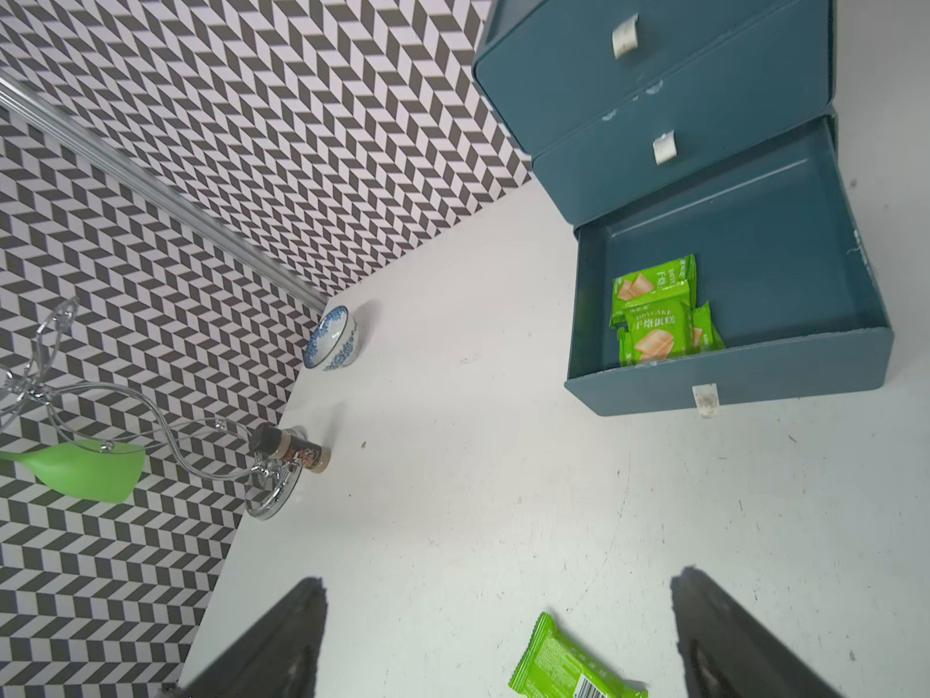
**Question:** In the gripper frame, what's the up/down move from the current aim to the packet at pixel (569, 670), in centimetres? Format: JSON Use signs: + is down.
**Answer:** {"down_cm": 19.6}

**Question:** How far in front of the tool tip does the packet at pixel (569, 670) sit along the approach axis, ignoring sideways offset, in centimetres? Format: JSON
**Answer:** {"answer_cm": 8.4}

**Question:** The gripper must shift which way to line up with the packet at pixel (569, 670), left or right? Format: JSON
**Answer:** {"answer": "right"}

